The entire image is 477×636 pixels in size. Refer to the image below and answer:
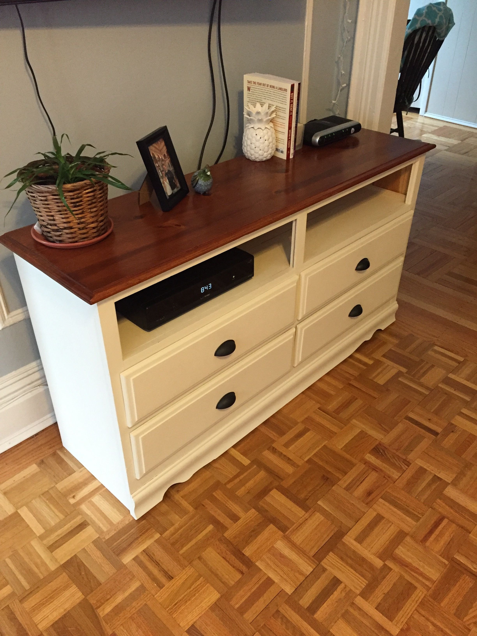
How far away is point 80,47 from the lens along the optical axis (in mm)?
1325

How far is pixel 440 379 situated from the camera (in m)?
1.91

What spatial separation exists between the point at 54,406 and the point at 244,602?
76cm

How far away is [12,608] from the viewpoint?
1229 millimetres

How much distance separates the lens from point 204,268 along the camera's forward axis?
1.39 meters

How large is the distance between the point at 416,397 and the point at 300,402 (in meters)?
0.40

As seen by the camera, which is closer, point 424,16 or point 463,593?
point 463,593

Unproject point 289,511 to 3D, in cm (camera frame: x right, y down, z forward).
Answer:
(14, 52, 145)

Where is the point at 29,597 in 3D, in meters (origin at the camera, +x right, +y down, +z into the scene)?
(-0.49, 0.65, 1.25)

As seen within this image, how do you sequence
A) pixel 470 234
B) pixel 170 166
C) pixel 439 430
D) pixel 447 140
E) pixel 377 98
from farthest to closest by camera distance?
pixel 447 140 → pixel 470 234 → pixel 377 98 → pixel 439 430 → pixel 170 166

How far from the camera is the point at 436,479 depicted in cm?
154

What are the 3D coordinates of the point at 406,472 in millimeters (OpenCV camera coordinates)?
(489, 450, 1568)

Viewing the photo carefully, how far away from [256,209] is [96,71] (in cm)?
54

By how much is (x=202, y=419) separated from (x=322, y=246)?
24.8 inches

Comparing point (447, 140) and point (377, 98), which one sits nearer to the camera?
point (377, 98)

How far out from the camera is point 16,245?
1.20 m

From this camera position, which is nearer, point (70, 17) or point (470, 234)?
point (70, 17)

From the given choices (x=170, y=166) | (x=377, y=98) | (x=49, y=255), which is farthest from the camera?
(x=377, y=98)

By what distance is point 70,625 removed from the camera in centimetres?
120

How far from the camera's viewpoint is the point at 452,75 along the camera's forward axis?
4.46 metres

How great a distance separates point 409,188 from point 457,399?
746mm

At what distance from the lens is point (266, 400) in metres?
1.68

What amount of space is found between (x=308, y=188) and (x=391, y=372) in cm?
80
